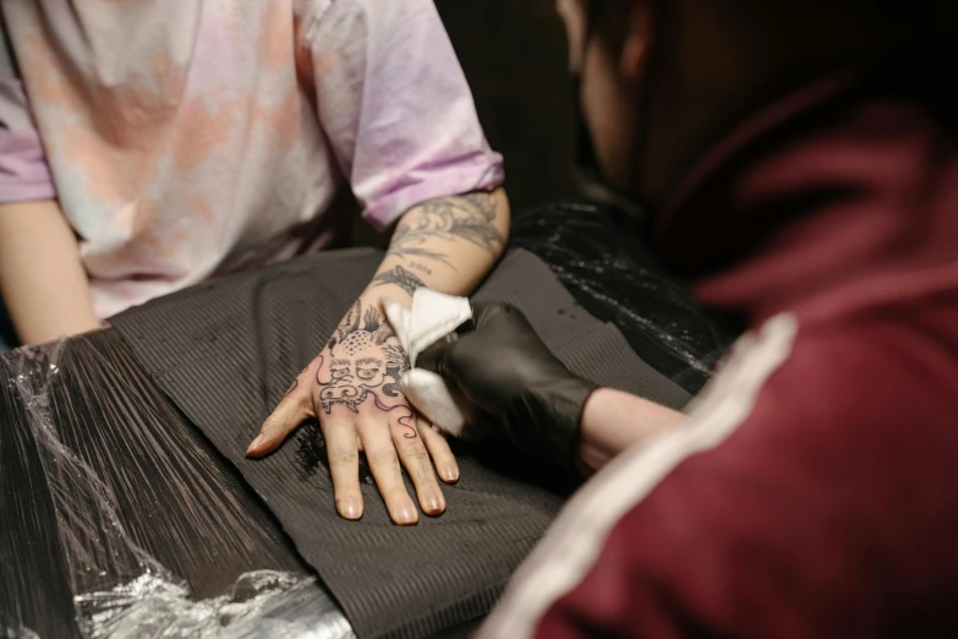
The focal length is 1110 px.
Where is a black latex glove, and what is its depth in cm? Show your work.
Location: (513, 382)
Edges: (459, 333), (576, 442)
Apparent span = √((576 − 459)² + (442 − 333)²) = 160 px
True span ≈ 14.6 cm
Depth = focal length × true span ÷ apparent span = 1110 × 14.6 ÷ 160 = 101.3 cm
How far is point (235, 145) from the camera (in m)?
1.246
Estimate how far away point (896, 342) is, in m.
0.676
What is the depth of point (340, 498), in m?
0.968
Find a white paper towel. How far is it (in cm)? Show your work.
Location: (421, 337)
Edges: (421, 288), (439, 430)
Apparent span = √((439 − 421)² + (430 − 288)²) = 143 px
True span ≈ 14.2 cm
Depth = focal length × true span ÷ apparent span = 1110 × 14.2 ÷ 143 = 110.2 cm
